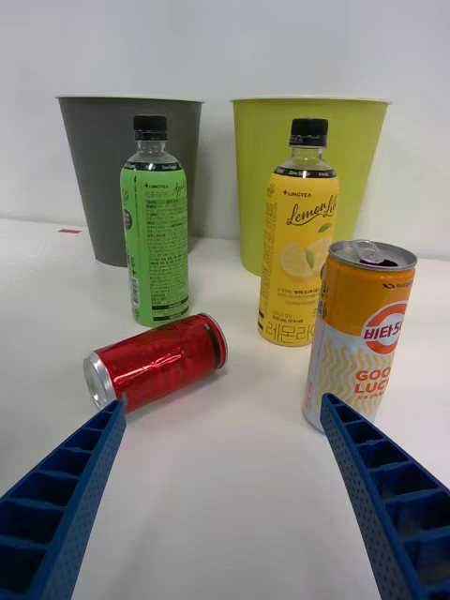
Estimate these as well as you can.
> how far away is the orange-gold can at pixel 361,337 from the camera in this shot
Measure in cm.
The orange-gold can at pixel 361,337 is at a depth of 22.1 cm.
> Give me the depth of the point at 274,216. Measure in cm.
In camera coordinates, the point at 274,216 has a depth of 31.9 cm.
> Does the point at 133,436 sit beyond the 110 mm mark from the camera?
Yep
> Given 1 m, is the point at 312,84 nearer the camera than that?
Yep
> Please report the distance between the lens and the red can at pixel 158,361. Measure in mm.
The red can at pixel 158,361 lies at roughly 271 mm from the camera.
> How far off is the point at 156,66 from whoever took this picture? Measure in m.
The distance between the lens and the point at 156,66 is 0.573 m.
